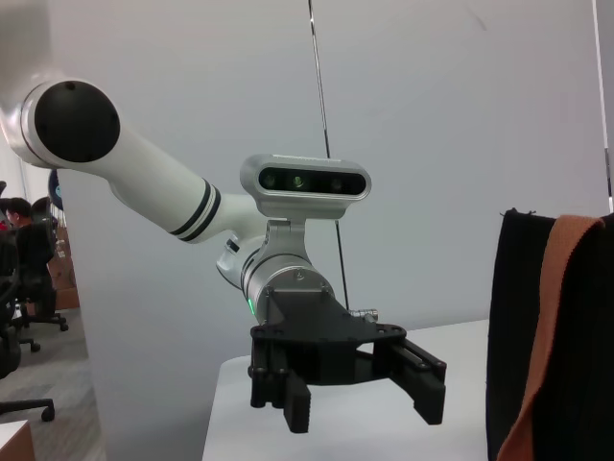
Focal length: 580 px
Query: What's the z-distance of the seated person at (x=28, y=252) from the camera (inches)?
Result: 125.1
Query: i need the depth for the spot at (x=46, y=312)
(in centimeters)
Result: 339.5
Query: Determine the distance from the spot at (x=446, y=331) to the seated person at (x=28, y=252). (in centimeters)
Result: 293.0
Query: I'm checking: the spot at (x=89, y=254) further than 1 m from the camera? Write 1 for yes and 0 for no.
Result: 0
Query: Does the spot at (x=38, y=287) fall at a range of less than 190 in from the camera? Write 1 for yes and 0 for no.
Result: 1
